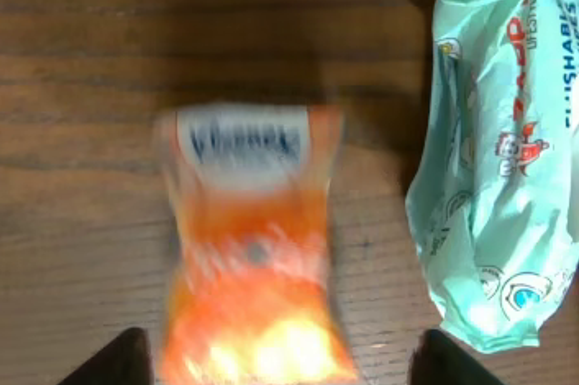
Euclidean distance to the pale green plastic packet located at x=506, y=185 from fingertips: 7.7 centimeters.
